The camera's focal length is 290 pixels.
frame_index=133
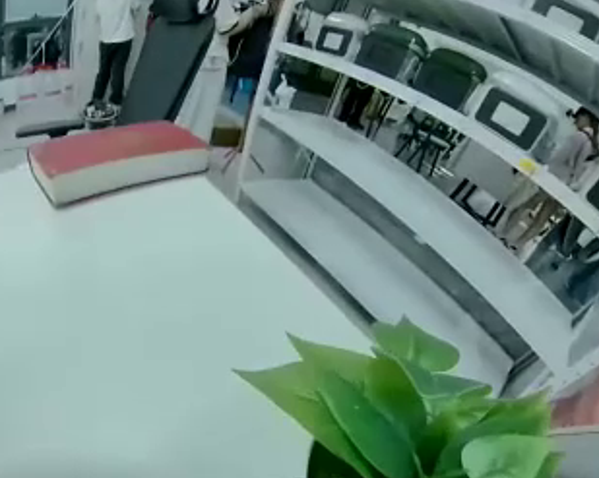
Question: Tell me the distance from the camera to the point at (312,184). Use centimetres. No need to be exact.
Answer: 232 cm or so.

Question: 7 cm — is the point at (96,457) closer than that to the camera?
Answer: No

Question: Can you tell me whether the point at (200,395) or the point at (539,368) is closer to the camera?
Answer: The point at (200,395).

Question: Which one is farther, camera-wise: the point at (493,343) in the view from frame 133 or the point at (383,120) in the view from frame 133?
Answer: The point at (383,120) in the view from frame 133 sits farther back.

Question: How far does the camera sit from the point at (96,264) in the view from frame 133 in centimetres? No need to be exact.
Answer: I'd say 31 cm.

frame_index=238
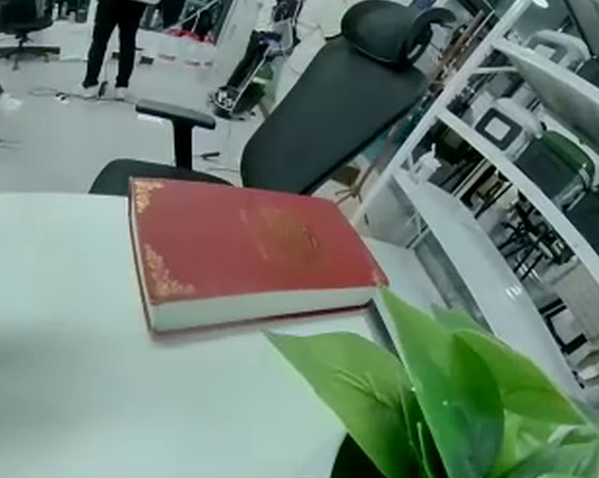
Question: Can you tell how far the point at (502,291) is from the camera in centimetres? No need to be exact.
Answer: Its depth is about 118 cm.

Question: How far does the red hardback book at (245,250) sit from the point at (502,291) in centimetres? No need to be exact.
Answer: ~135 cm

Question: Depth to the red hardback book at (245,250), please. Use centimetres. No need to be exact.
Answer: The depth is 29 cm.

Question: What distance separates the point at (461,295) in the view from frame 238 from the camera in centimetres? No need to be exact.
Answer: 171 cm from the camera.

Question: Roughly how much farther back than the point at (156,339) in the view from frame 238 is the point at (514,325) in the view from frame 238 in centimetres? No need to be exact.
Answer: The point at (514,325) in the view from frame 238 sits 77 cm further back.

